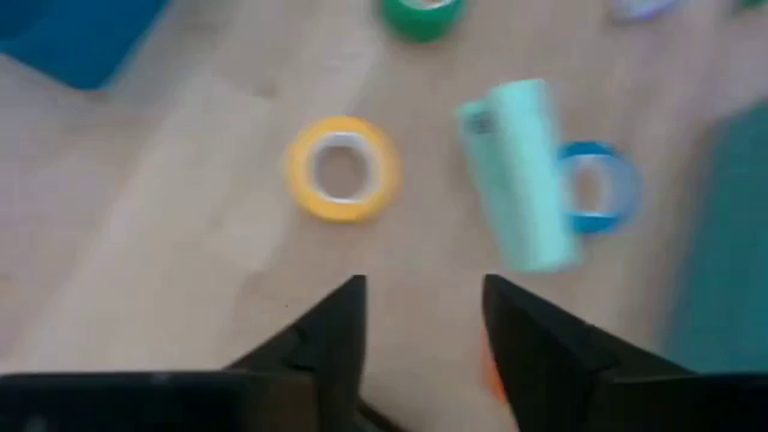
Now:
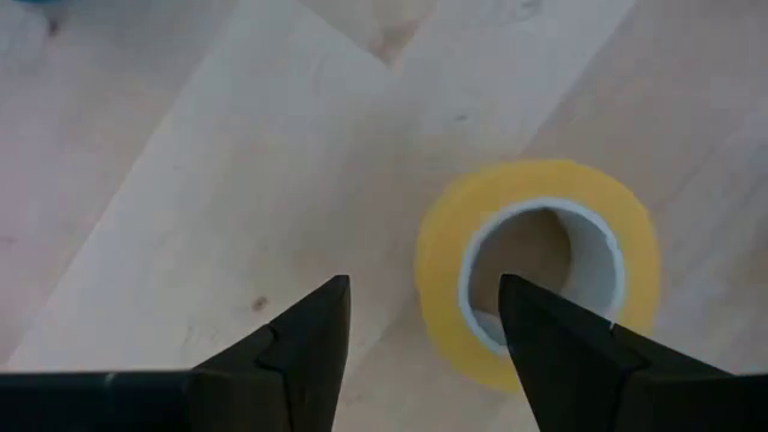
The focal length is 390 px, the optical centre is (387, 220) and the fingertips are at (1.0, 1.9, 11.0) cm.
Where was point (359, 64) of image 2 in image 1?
[256, 105]
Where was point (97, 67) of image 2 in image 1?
[117, 122]
